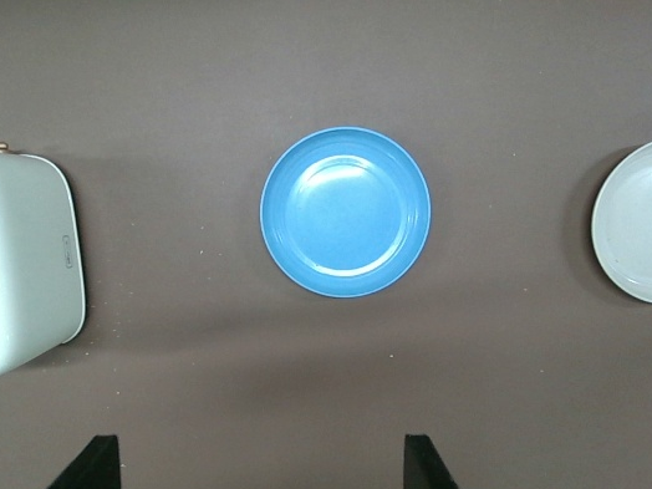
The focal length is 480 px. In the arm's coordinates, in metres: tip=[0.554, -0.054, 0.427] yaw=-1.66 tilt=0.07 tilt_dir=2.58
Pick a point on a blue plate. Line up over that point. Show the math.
Blue plate: pixel (346, 214)
Going straight down, the gripper lands at: (297, 260)
Offset right in the image: about 0.059 m
Offset up in the image: about 0.054 m
Image right, in the arm's axes = (cos(yaw), sin(yaw)) = (cos(-1.66), sin(-1.66)) = (-0.089, -0.996)
Image up, in the arm's axes = (-sin(yaw), cos(yaw)) = (0.996, -0.089)
Move = offset right * image right + offset up * image up = 0.059 * (-0.089, -0.996) + 0.054 * (0.996, -0.089) = (0.049, -0.064) m
Goal = tip + move = (0.554, -0.054) + (0.049, -0.064) = (0.603, -0.118) m
Distance to move = sqrt(0.049^2 + (-0.064)^2) = 0.081 m
Lined up to begin with (within 0.02 m)? 0.081 >= 0.02, so no
